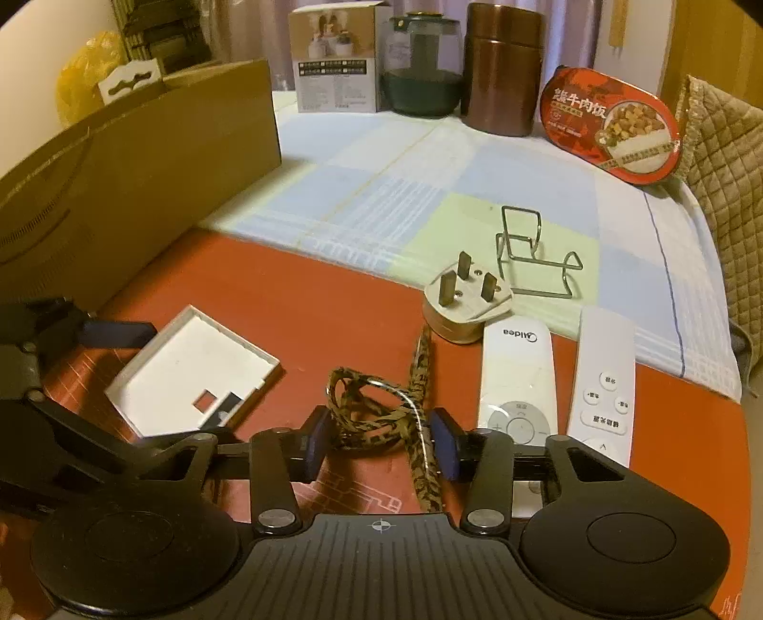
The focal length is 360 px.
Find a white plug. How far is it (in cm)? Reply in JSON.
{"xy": [465, 298], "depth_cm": 20.3}
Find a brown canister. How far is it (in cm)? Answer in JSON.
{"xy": [504, 37], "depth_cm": 32.1}
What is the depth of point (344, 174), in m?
0.341
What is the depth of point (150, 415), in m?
0.174
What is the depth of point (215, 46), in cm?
128.3
